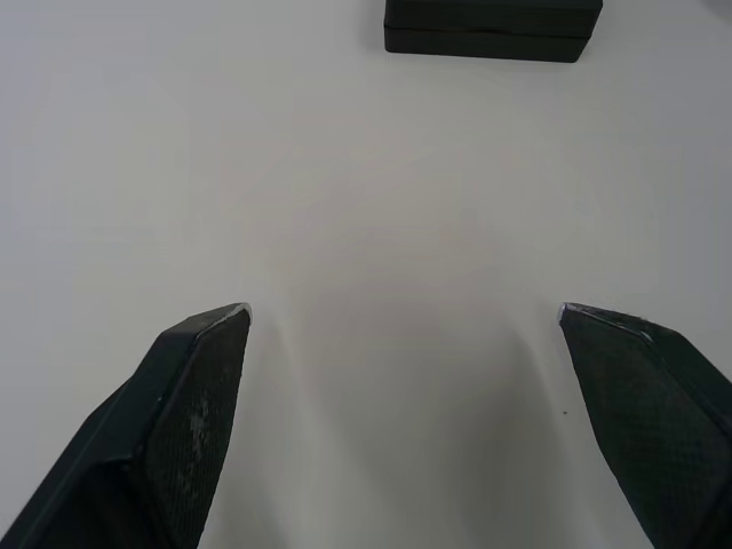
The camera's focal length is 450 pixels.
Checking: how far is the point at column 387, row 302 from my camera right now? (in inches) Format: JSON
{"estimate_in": 4.6}
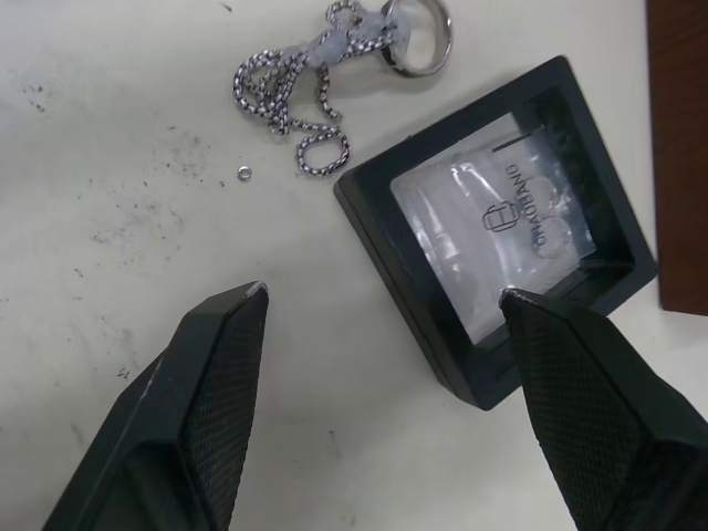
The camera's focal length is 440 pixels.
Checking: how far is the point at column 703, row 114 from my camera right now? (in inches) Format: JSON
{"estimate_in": 5.1}
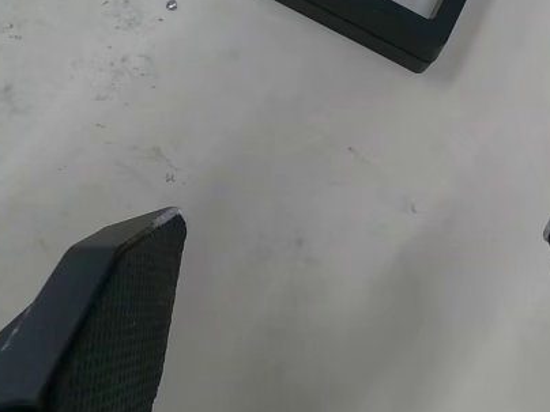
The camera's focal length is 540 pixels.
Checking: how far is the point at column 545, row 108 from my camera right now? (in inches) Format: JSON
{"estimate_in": 6.3}
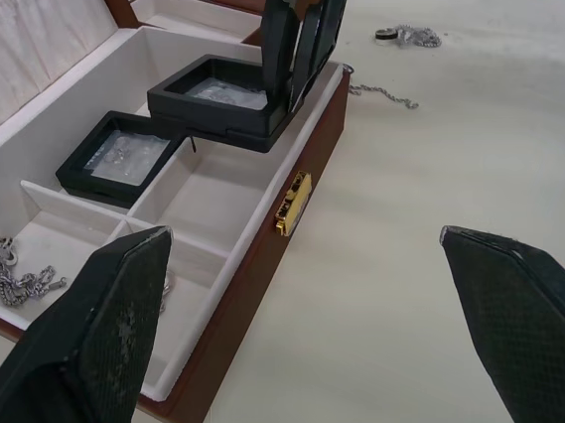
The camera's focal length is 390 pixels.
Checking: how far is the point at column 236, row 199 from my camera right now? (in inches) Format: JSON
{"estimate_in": 10.2}
